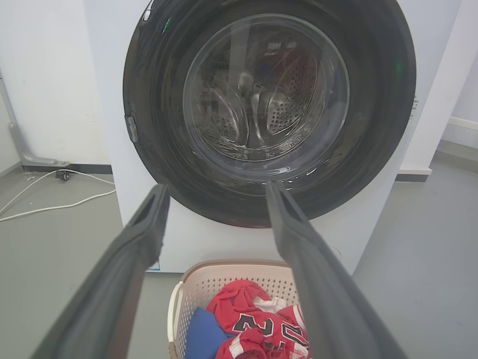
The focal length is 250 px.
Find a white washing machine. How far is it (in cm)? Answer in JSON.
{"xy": [263, 93], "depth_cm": 48.1}
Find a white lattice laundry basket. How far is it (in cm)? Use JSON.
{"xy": [209, 274], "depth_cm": 55.9}
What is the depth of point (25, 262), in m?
0.72
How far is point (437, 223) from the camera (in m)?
0.94
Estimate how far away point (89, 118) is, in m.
1.06
